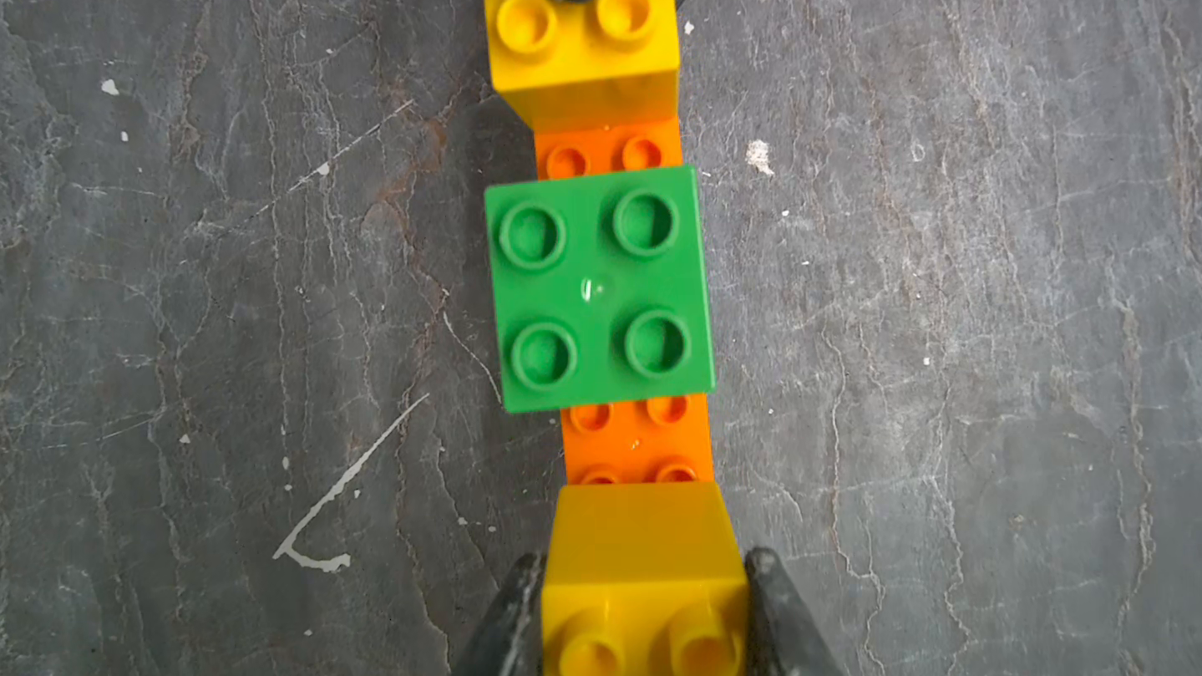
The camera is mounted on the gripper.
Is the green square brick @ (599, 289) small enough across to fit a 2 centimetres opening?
No

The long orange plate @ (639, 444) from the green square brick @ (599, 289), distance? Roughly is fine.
3 centimetres

